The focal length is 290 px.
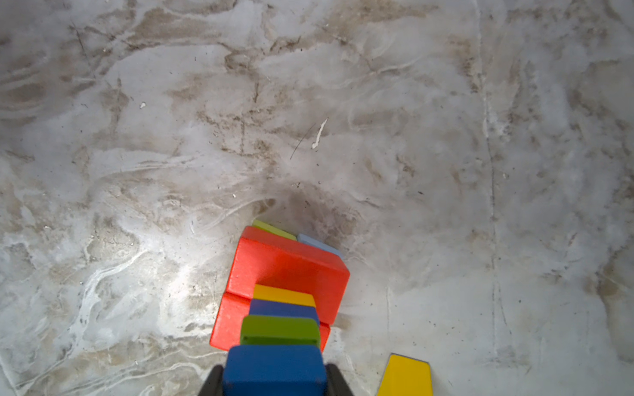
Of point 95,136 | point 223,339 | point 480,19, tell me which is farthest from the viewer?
point 480,19

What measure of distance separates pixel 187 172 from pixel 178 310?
0.294 ft

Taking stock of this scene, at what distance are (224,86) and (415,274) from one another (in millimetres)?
169

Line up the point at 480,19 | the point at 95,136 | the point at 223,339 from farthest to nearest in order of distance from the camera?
the point at 480,19
the point at 95,136
the point at 223,339

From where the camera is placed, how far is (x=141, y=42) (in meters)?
0.165

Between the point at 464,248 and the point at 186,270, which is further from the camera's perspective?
the point at 464,248

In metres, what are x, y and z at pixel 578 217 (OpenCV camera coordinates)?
(0.166, 0.013, 0.214)

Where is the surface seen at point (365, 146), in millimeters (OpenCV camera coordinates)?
(29, -30, 190)

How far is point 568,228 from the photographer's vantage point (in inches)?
8.43

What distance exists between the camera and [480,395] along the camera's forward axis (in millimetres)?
220

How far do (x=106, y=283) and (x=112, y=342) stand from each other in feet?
0.134

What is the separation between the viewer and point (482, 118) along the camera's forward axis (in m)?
0.199

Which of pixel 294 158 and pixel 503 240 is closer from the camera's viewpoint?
pixel 294 158

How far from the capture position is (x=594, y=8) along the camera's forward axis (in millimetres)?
201

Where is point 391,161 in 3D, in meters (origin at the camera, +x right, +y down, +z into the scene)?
(0.045, -0.021, 0.194)

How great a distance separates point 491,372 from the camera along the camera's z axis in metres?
0.219

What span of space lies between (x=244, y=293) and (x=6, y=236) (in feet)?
0.564

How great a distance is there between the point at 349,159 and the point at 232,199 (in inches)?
3.08

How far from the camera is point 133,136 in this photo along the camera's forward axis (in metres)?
0.170

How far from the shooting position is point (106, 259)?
0.174m

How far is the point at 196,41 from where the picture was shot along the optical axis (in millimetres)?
170

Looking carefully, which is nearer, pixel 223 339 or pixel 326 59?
pixel 223 339

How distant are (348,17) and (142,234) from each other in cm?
18.1
